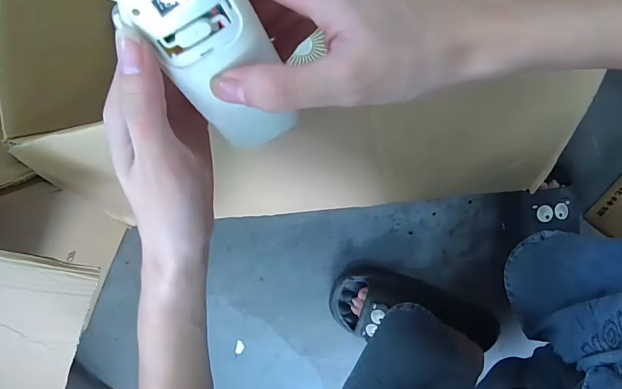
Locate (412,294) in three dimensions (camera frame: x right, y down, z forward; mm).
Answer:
(151, 153, 588)

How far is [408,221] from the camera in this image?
0.568 metres

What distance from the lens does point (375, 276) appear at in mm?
593

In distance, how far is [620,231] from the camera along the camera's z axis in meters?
0.416

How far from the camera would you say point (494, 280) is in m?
0.550

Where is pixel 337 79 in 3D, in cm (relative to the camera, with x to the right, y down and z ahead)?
(1.0, -4.4, 15.1)

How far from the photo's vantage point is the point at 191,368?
0.837 feet

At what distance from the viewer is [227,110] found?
0.183 metres

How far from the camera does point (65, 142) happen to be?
12.68 inches

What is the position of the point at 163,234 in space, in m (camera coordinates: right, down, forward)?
(-0.070, 0.019, 0.182)

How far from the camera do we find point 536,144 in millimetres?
296

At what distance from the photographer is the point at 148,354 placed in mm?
235
